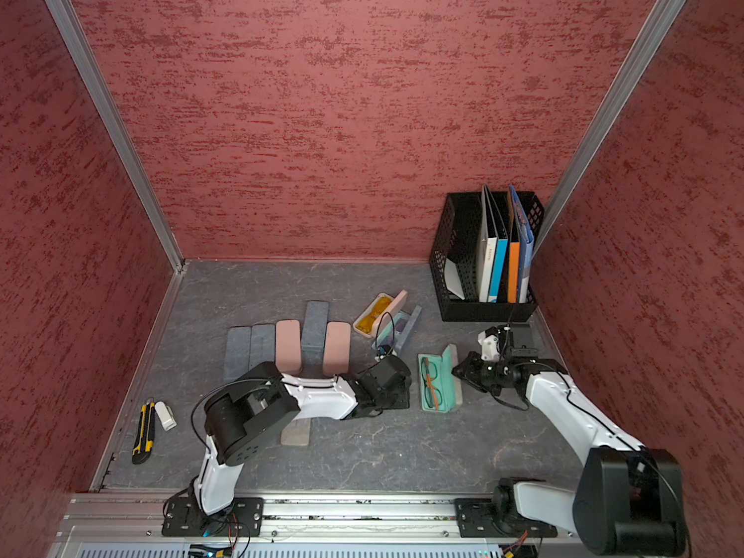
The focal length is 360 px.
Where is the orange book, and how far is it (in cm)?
(513, 251), 88.7 cm
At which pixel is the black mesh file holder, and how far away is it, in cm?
(453, 262), 121.8 cm
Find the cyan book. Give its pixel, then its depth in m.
(498, 279), 0.968 m
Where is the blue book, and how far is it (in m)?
(525, 248), 0.867 m
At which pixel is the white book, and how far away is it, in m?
(486, 252), 0.901 m
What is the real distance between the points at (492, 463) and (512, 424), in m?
0.119
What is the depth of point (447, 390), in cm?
92.4
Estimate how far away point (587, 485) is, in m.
0.447
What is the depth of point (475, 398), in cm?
93.2
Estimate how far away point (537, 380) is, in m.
0.594
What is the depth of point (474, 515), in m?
0.751
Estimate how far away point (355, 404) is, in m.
0.648
